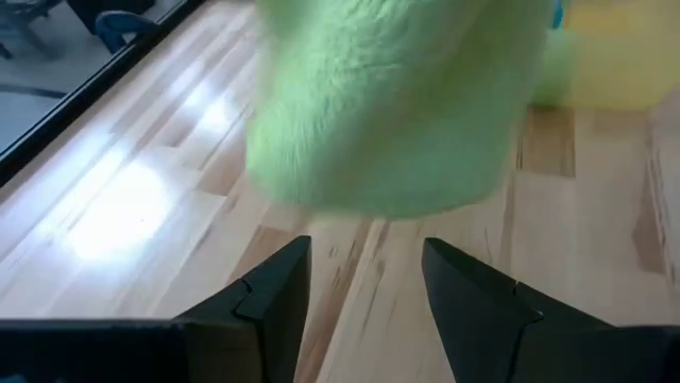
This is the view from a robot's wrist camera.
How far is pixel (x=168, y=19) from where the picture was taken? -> 52.4 cm
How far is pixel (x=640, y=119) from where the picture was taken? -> 26.1 cm
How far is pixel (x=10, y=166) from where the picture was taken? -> 37.1 cm
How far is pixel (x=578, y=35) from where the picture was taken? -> 23.3 cm
